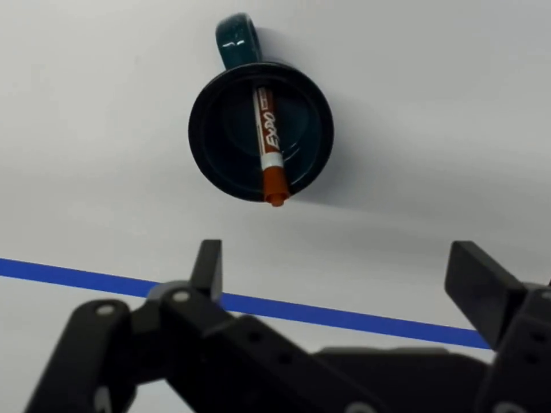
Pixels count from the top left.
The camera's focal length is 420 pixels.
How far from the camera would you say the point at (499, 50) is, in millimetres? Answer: 362 mm.
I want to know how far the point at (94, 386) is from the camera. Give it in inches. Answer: 3.2 in.
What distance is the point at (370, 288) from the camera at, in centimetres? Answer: 46.3 cm.
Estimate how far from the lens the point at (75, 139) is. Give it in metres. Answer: 0.393 m.
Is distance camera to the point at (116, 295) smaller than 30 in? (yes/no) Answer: Yes.
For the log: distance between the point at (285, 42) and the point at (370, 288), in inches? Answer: 10.6 in.
